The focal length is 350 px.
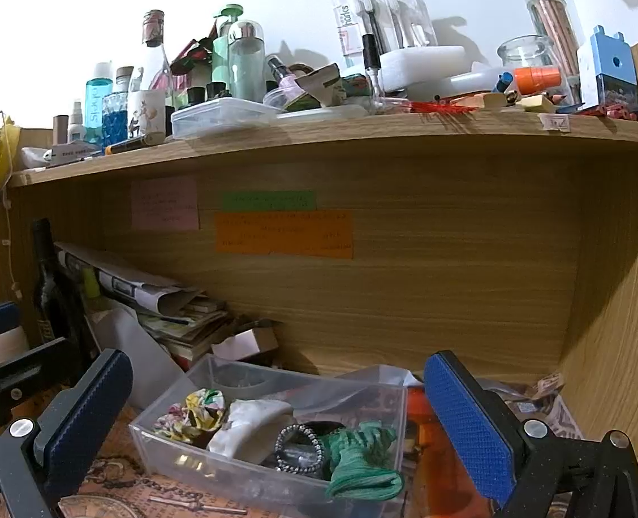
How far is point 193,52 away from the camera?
377 millimetres

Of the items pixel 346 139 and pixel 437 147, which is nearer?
pixel 346 139

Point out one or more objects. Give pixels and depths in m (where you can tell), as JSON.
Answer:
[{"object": "clear plastic box", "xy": [224, 471]}, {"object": "floral scrunchie", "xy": [193, 411], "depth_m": 0.296}]

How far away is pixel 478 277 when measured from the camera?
420 mm

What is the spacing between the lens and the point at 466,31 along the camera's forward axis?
0.364 metres

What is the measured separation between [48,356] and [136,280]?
1.114 feet

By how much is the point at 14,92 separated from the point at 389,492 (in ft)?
3.892

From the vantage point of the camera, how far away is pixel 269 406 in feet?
1.045

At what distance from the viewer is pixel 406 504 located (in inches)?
10.95

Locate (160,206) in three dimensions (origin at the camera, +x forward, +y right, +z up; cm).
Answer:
(53.0, -26.0, 8.8)

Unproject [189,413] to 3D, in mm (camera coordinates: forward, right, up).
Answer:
(297, -122, -151)

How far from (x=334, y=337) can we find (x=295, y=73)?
355 mm

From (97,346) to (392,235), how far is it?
416 mm

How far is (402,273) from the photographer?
17.69 inches

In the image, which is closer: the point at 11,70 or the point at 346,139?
the point at 346,139

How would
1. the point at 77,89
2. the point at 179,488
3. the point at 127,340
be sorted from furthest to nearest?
the point at 77,89
the point at 127,340
the point at 179,488

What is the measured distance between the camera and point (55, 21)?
1.734 ft

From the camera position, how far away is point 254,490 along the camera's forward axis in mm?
261
